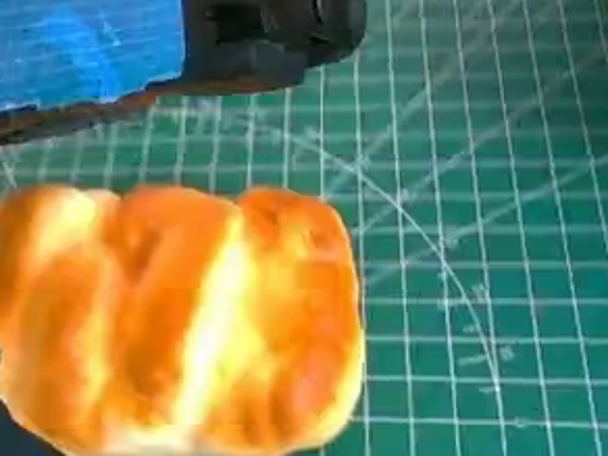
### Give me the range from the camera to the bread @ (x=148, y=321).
Roughly 15.4 cm.

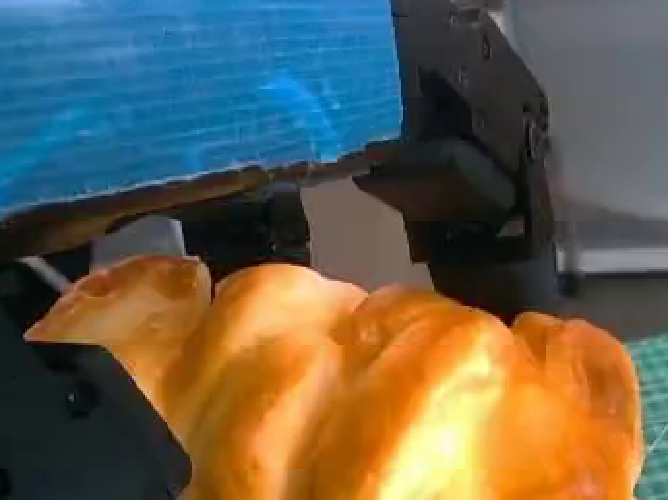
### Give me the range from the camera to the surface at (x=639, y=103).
Roughly 91.6 cm.

